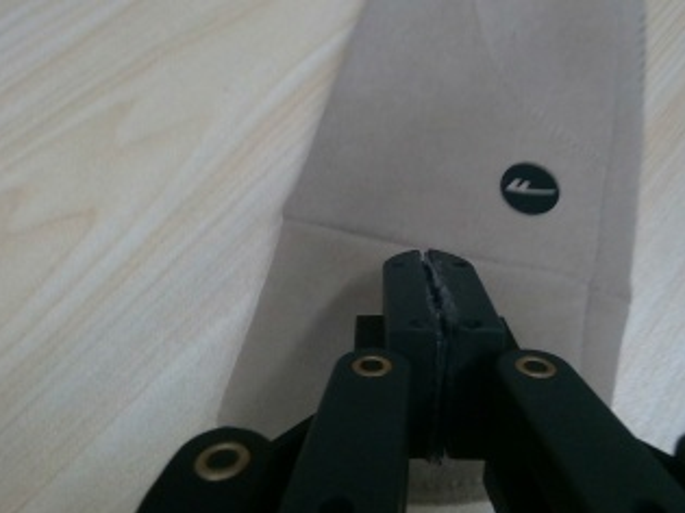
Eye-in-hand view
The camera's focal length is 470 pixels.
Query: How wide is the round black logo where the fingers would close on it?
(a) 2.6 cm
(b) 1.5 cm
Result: (b) 1.5 cm
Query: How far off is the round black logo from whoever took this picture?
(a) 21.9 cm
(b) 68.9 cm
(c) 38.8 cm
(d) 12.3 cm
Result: (d) 12.3 cm
